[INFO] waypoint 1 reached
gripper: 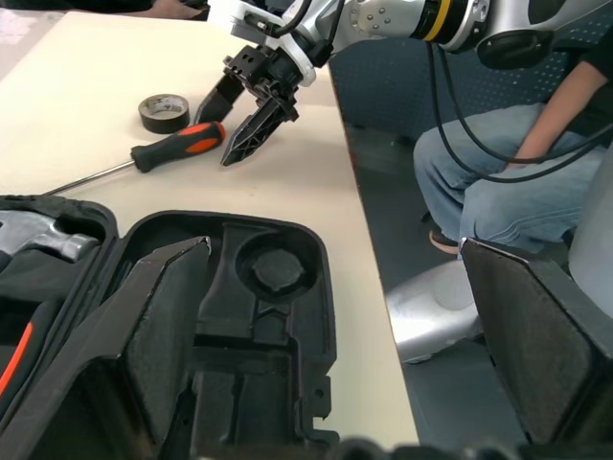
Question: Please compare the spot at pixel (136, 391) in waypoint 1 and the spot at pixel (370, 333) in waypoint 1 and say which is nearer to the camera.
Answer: the spot at pixel (136, 391) in waypoint 1

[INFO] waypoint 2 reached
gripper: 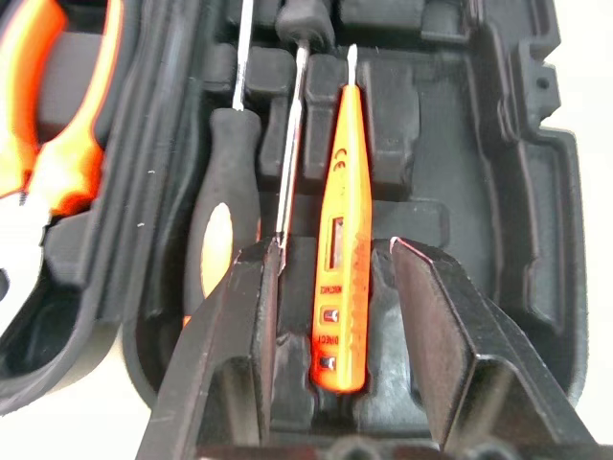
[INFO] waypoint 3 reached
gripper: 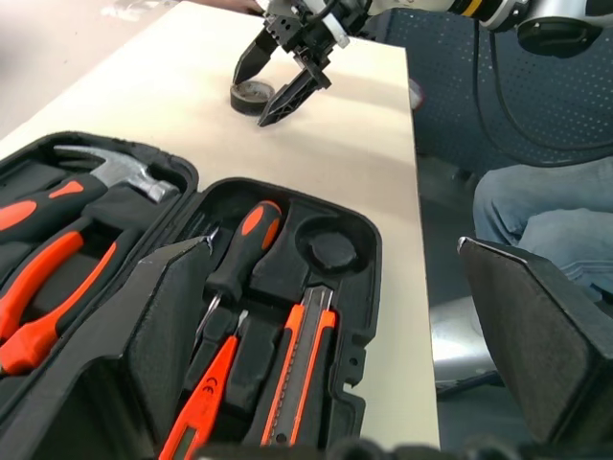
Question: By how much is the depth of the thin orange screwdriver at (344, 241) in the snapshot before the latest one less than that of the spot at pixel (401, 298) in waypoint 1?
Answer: 35 centimeters

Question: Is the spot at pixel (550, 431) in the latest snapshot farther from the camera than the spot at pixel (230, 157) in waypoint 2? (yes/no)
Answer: no

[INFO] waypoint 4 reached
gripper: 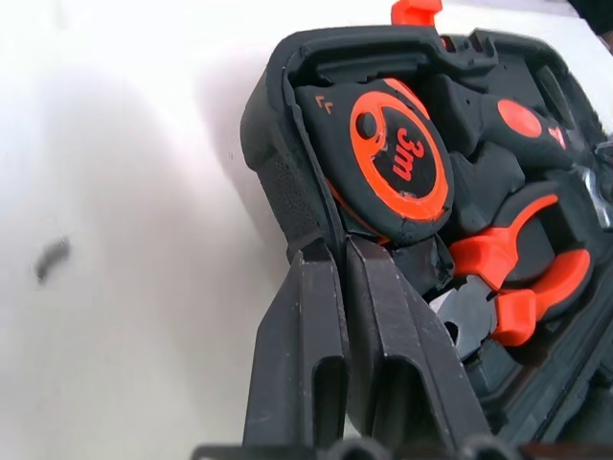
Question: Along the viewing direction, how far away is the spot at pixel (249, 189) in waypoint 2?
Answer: 13 centimeters

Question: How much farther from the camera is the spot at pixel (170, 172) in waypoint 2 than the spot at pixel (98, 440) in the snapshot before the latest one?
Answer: 7 centimeters

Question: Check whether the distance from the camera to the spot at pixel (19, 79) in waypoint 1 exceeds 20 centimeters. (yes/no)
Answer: yes

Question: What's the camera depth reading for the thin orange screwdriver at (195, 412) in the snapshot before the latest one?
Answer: 19 centimeters

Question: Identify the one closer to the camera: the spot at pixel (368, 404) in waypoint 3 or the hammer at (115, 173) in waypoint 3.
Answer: the spot at pixel (368, 404) in waypoint 3

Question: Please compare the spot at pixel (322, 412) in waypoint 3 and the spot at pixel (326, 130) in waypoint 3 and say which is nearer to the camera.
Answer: the spot at pixel (322, 412) in waypoint 3

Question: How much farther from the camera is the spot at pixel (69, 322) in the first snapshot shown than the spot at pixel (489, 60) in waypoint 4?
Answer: 5 centimeters

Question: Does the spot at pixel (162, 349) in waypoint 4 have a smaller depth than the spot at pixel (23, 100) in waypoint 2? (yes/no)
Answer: yes

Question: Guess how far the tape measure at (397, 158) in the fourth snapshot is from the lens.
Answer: 12 centimeters

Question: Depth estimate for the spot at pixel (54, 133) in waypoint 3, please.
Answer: 31 centimeters

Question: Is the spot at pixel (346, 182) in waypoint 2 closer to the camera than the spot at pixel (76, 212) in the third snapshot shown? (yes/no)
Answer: yes

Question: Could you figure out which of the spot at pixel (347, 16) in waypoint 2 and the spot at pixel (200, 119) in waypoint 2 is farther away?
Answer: the spot at pixel (347, 16) in waypoint 2

